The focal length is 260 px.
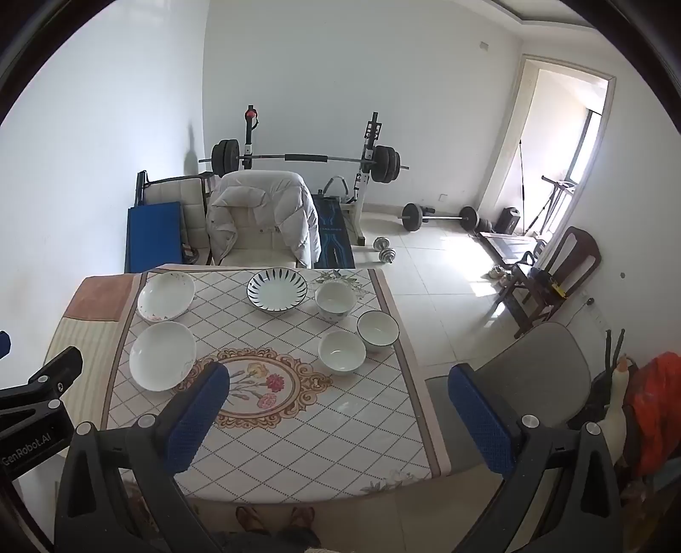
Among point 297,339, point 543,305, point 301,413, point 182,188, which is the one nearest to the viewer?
point 301,413

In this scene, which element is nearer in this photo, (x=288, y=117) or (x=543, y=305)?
(x=543, y=305)

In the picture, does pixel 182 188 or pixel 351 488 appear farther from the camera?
pixel 182 188

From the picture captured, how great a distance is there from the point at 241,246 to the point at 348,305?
2.823 feet

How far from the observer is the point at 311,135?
6.757 ft

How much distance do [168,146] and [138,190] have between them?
19.65 inches

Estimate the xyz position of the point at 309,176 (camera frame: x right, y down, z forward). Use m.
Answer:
(-0.269, -1.043, 2.268)

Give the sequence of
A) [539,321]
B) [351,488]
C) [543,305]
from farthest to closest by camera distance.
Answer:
[539,321] > [543,305] > [351,488]

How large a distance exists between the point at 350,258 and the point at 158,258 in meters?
1.278

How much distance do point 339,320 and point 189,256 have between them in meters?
0.999

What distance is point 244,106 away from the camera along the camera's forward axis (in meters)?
1.762

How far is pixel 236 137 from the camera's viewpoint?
1957 mm

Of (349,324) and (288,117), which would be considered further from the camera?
(288,117)

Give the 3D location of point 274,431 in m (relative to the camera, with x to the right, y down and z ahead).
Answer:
(-0.139, 0.311, 0.503)

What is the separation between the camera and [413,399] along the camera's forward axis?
59.6 centimetres

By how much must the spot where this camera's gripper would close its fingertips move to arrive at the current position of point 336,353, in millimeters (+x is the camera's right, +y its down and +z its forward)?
(-7, 126, 516)

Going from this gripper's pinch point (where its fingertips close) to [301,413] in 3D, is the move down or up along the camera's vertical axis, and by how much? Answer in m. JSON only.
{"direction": "down", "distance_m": 0.245}

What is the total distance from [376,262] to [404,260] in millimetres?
256

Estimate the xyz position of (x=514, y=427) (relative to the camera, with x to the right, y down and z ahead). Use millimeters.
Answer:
(63, 49, 68)

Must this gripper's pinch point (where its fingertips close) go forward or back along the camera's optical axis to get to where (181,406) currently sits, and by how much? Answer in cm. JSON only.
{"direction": "back", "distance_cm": 5.4}

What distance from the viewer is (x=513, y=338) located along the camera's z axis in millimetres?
1717

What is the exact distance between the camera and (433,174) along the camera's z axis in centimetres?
246.6

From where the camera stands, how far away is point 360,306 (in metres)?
0.790

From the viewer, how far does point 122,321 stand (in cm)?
61.1

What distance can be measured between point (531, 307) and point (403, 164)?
1852mm

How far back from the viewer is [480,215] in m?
2.772

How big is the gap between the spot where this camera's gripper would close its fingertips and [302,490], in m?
0.478
